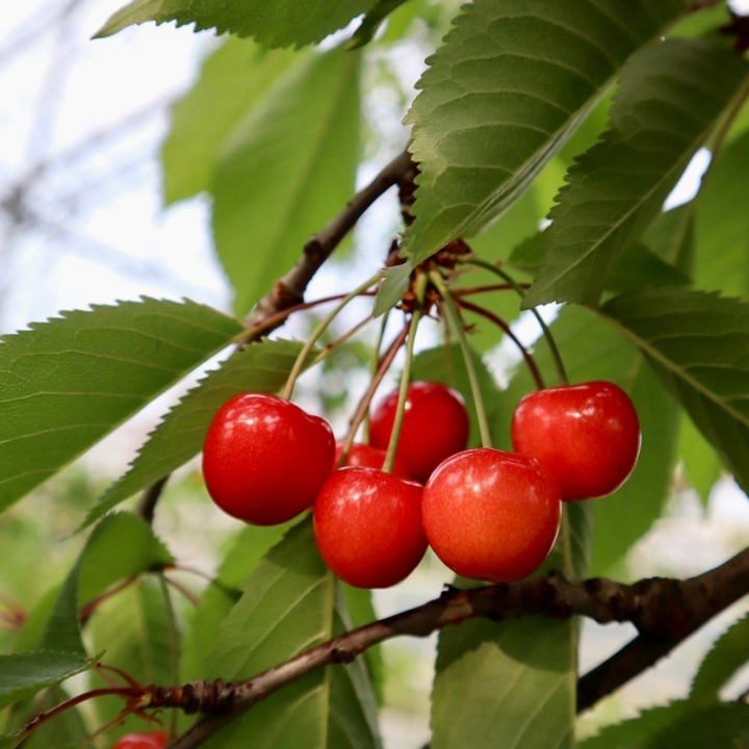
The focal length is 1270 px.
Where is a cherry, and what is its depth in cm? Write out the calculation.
Pixel: (491, 514)
Edges: (423, 494), (557, 533)
Apparent span = √((557 - 423)² + (533 - 494)²) = 140 px
Physical span ≈ 2.0 cm
Distance = focal length · physical span / apparent span = 1270 · 2.0 / 140 = 18.1 cm
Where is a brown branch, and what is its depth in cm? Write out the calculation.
Pixel: (300, 279)
Edges: (137, 510), (403, 151)
Apparent span = √((403 - 137)² + (510 - 151)²) = 447 px
Physical span ≈ 8.3 cm
Distance = focal length · physical span / apparent span = 1270 · 8.3 / 447 = 23.6 cm
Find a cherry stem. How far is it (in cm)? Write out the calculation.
Pixel: (406, 376)
Edges: (387, 471), (422, 274)
Apparent span = √((422 - 387)² + (471 - 274)²) = 200 px
Physical span ≈ 3.3 cm
Distance = focal length · physical span / apparent span = 1270 · 3.3 / 200 = 21.0 cm
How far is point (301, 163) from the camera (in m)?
0.345
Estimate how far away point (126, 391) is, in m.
0.212
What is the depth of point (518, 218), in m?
0.332
